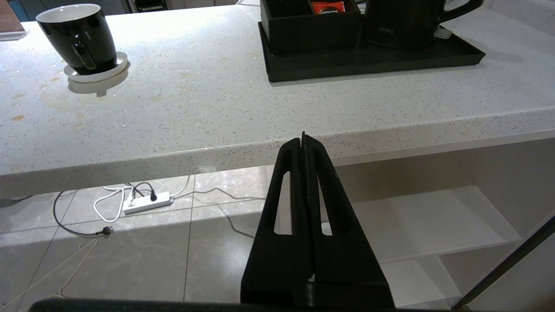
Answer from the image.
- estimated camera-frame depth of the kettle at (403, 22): 46.9 centimetres
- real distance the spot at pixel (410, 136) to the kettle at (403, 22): 23.7 centimetres
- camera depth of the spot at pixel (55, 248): 124.6 centimetres
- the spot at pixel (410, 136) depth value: 35.4 centimetres
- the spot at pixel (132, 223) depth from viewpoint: 131.5 centimetres
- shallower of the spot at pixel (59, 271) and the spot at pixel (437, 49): the spot at pixel (437, 49)
